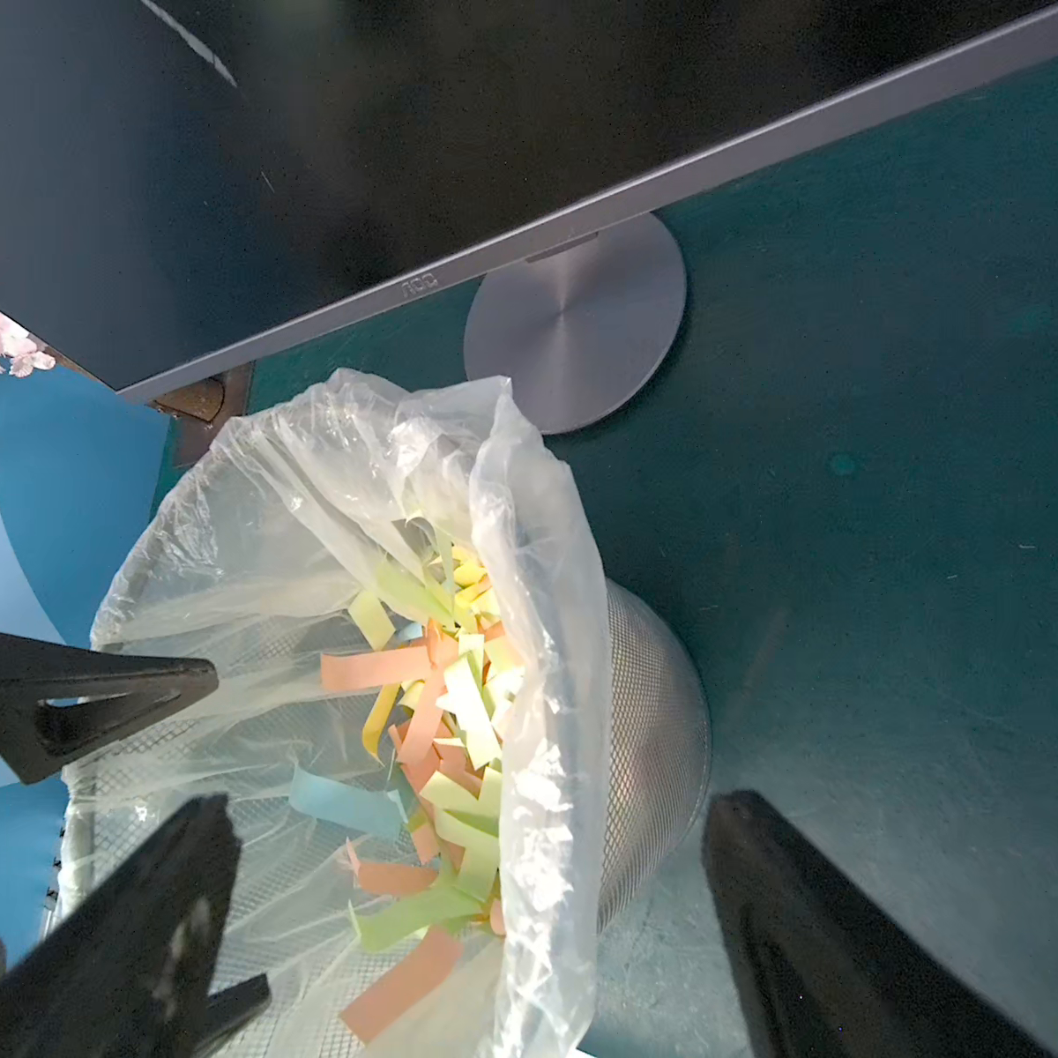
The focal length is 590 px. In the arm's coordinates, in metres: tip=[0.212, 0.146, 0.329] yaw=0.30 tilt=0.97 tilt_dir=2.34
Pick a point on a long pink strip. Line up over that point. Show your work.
Long pink strip: pixel (413, 979)
Where the gripper would land: (775, 772)
Error right in the picture ≈ -0.138 m
Error up in the picture ≈ -0.079 m
Picture right, in the arm's axes = (cos(yaw), sin(yaw)) = (cos(0.30), sin(0.30)) = (0.955, 0.296)
Picture up, in the arm's axes = (-sin(yaw), cos(yaw)) = (-0.296, 0.955)
Move = error right * picture right + error up * picture up = -0.138 * (0.955, 0.296) + (-0.079) * (-0.296, 0.955) = (-0.108, -0.116) m
New position = tip + move = (0.212, 0.146) + (-0.108, -0.116) = (0.104, 0.030) m
Length of the move = sqrt((-0.108)^2 + (-0.116)^2) = 0.158 m
Lined up to begin with (within 0.02 m)? 0.158 >= 0.02, so no
